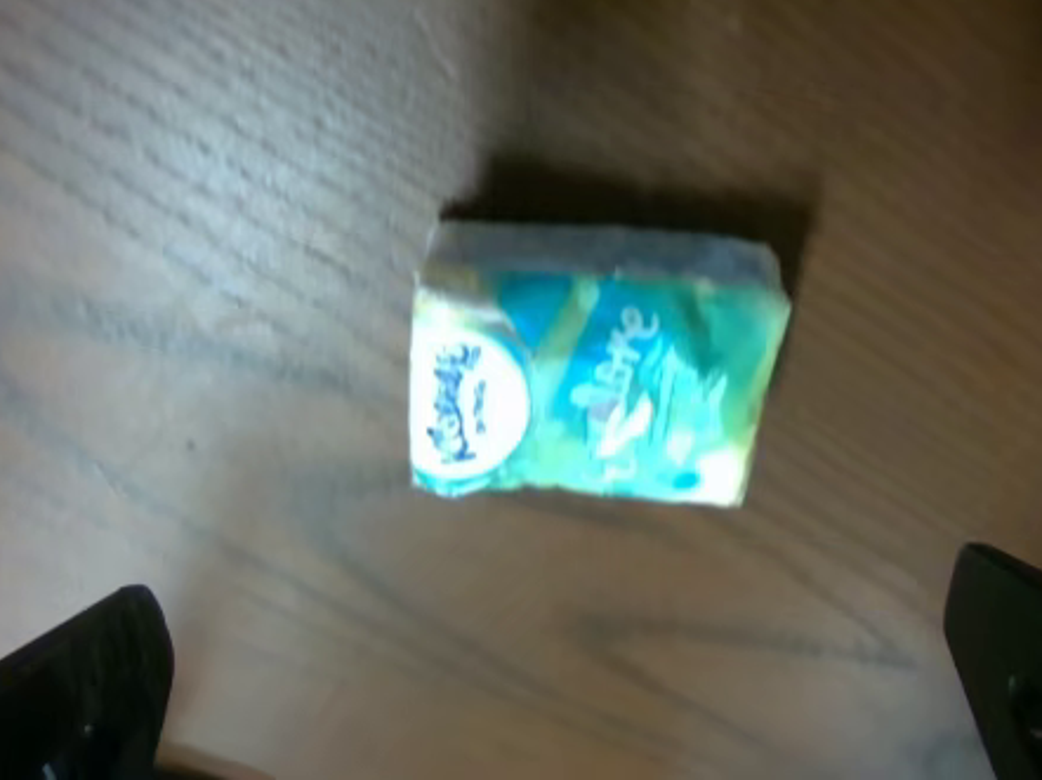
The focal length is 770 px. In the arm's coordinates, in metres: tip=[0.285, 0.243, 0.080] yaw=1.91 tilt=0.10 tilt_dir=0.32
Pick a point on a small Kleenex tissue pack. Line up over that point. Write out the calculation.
Small Kleenex tissue pack: at (599, 331)
Going straight down, the gripper lands at: (534, 383)
Gap right in the picture ≈ 0.013 m
Gap up in the picture ≈ 0.009 m
Picture right, in the arm's axes = (cos(yaw), sin(yaw)) = (cos(1.91), sin(1.91)) = (-0.333, 0.943)
Picture up, in the arm's axes = (-sin(yaw), cos(yaw)) = (-0.943, -0.333)
Move = gap right × picture right + gap up × picture up = 0.013 × (-0.333, 0.943) + 0.009 × (-0.943, -0.333) = (-0.013, 0.009) m
Target = tip + move = (0.285, 0.243) + (-0.013, 0.009) = (0.272, 0.252) m
Length of the move = √((-0.013)² + 0.009²) = 0.016 m
Already lined up (within 0.02 m)? 0.016 < 0.02, so yes
